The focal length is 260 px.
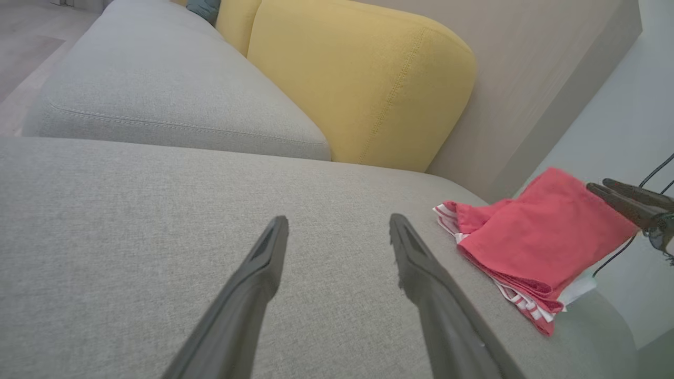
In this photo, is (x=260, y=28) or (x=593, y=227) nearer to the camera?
(x=593, y=227)

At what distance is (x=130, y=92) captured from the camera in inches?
16.79

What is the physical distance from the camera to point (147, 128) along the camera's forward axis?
0.413m

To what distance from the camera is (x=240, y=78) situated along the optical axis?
27.96 inches

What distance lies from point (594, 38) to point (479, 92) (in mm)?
258

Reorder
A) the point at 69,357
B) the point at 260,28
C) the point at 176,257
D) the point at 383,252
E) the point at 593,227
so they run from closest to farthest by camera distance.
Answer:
the point at 69,357
the point at 176,257
the point at 383,252
the point at 593,227
the point at 260,28

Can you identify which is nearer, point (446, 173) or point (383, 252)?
point (383, 252)

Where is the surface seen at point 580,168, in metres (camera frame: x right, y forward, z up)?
(0.735, 0.748, 0.099)

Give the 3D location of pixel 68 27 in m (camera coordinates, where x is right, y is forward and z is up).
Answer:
(-1.948, 1.711, 1.262)

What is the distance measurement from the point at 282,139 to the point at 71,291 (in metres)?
0.469

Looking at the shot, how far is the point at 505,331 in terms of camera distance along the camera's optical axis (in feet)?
0.811

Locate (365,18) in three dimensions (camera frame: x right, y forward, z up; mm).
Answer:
(74, 660, 479)

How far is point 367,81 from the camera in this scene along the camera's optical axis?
2.027 ft

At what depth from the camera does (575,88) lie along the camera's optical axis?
616 mm

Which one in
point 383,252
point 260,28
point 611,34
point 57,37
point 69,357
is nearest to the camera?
point 69,357

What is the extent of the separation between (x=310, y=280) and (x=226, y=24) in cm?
199.1

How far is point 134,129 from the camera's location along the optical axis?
40.3 centimetres

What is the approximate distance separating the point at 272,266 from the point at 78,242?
166 mm

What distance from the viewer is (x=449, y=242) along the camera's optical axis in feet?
1.118

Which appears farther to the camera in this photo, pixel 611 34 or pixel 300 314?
pixel 611 34

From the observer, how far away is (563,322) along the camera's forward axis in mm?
311

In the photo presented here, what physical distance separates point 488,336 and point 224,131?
0.524m

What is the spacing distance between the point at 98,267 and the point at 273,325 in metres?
0.114
